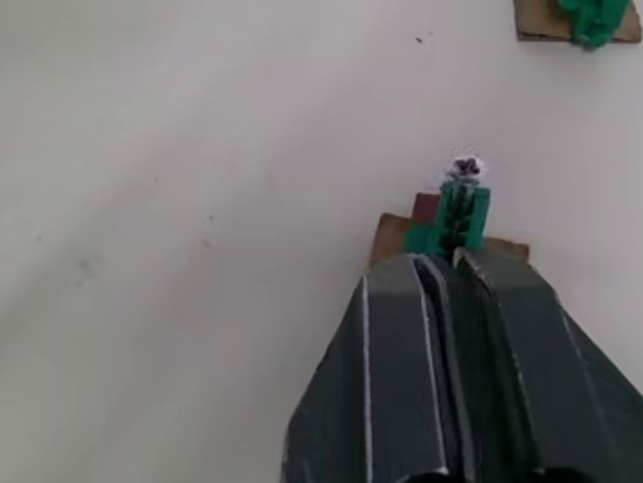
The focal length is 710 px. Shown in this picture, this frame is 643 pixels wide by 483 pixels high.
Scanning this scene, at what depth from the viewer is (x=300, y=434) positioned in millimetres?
70

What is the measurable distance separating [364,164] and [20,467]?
0.238 ft

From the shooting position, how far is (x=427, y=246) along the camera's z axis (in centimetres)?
11.2

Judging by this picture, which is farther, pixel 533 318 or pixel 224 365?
pixel 224 365

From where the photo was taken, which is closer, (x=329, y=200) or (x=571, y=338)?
(x=571, y=338)

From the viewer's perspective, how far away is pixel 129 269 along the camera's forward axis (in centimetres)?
11.9

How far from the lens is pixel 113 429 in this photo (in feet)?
0.345

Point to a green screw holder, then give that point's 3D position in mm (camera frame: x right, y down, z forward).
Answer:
(455, 218), at (20, -3, 106)

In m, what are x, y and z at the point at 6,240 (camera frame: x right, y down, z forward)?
(-0.053, 0.000, 0.123)

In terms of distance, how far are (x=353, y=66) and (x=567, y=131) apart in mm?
43

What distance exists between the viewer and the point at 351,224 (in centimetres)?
12.1

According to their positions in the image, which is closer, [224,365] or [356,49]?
[224,365]

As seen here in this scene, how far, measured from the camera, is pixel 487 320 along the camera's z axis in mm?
78

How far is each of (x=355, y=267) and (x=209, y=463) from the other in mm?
38

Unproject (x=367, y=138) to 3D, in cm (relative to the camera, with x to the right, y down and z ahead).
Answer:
(0.9, -1.9, 13.0)

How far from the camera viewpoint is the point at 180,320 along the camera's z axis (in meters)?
0.114

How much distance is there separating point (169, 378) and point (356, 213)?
41 millimetres

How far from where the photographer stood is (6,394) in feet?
0.357
